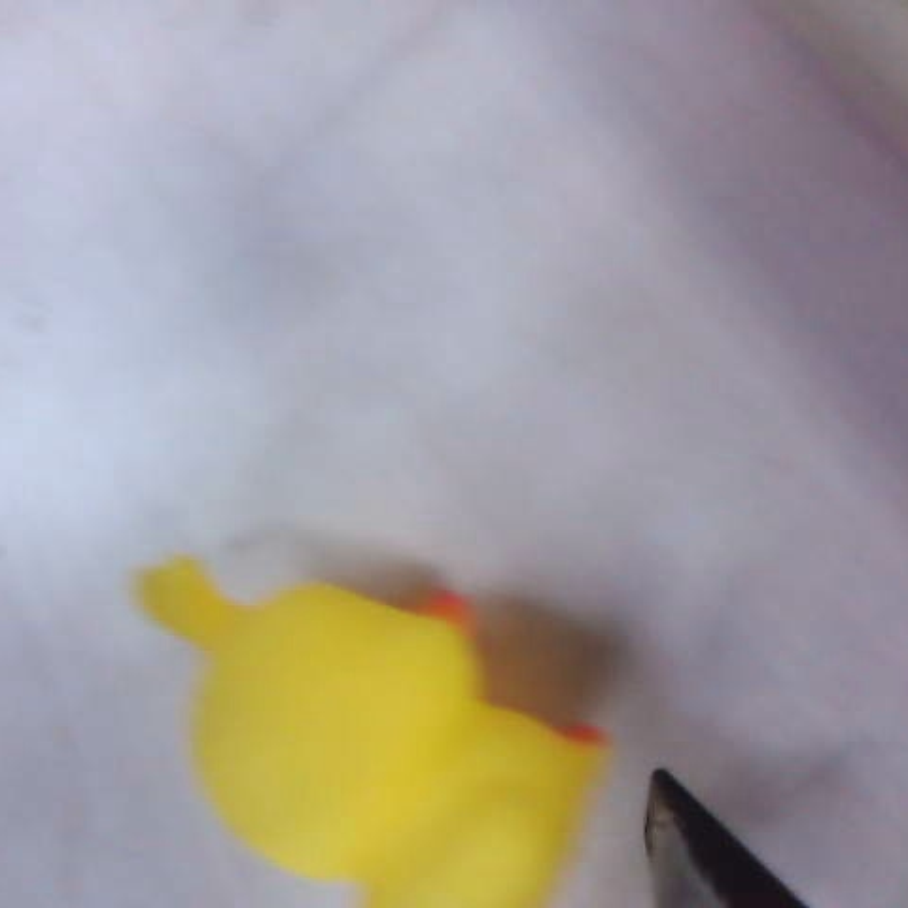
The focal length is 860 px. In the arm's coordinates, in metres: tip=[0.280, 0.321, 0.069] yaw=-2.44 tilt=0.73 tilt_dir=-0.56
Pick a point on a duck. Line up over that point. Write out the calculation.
Duck: pixel (366, 748)
Spot straight below the gripper: (322, 782)
Gap right in the image ≈ 0.005 m
Gap up in the image ≈ 0.004 m
Image right, in the arm's axes = (cos(yaw), sin(yaw)) = (cos(-2.44), sin(-2.44)) = (-0.764, -0.645)
Image up, in the arm's axes = (-sin(yaw), cos(yaw)) = (0.645, -0.764)
Move = gap right * image right + gap up * image up = 0.005 * (-0.764, -0.645) + 0.004 * (0.645, -0.764) = (-0.001, -0.006) m
Target = tip + move = (0.280, 0.321) + (-0.001, -0.006) = (0.279, 0.315) m
Length of the move = sqrt((-0.001)^2 + (-0.006)^2) = 0.006 m
Lined up to begin with (within 0.02 m)? 0.006 < 0.02, so yes
